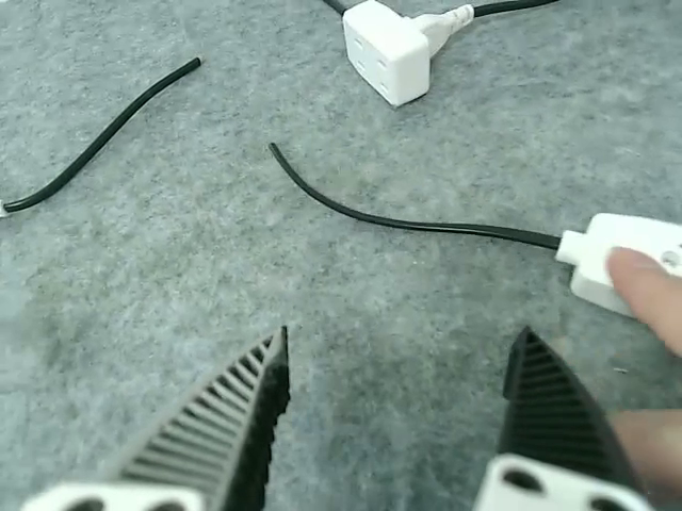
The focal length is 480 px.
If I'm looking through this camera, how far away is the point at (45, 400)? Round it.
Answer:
0.19 m
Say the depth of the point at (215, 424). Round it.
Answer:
0.09 m
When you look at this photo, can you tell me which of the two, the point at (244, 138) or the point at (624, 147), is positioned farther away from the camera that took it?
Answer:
The point at (244, 138)
